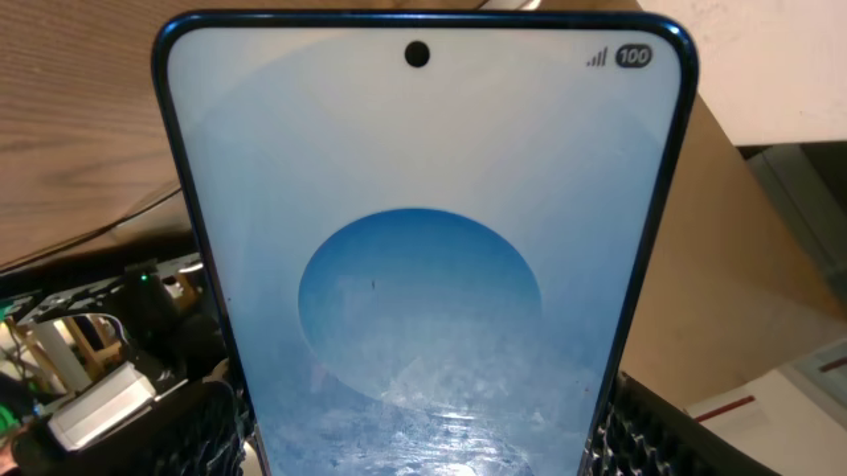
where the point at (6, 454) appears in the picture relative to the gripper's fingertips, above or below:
below
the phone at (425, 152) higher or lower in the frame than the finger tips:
higher
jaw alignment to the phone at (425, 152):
right by 1 mm / up by 55 mm
